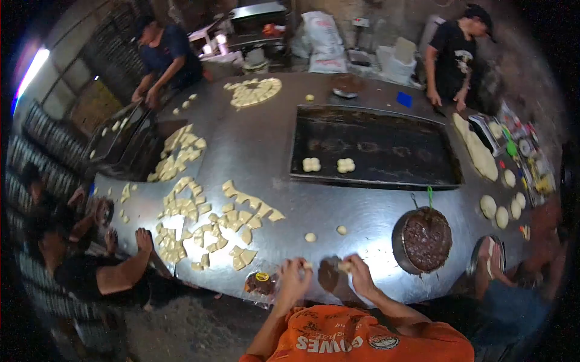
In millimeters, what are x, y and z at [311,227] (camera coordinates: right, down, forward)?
(70, 147, 627)

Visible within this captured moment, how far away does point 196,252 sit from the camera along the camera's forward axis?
60.4 cm

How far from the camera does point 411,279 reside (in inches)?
19.96

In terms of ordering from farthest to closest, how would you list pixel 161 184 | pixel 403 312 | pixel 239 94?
pixel 239 94
pixel 161 184
pixel 403 312

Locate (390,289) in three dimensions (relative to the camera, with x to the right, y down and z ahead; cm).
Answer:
(35.3, 36.9, 51.5)

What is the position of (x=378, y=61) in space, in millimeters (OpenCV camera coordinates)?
(1316, -1871, 2128)

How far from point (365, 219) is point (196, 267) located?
0.65m

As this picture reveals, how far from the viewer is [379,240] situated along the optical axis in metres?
0.59

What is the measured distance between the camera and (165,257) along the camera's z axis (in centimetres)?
59.8

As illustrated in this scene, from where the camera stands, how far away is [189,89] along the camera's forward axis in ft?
3.49

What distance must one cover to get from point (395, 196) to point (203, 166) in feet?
2.71

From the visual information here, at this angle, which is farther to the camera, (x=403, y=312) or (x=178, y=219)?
(x=178, y=219)

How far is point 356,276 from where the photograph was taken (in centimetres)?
40.7

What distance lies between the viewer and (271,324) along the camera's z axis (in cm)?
37.8

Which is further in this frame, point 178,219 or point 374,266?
point 178,219

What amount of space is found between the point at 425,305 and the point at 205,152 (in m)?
1.18

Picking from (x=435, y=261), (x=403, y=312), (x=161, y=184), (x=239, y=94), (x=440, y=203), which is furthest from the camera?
(x=239, y=94)

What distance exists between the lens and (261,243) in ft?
2.03

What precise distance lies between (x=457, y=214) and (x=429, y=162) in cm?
28.1

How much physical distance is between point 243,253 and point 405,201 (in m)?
0.64

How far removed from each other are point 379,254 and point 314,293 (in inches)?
10.28

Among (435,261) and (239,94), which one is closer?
(435,261)

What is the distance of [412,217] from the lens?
562 mm
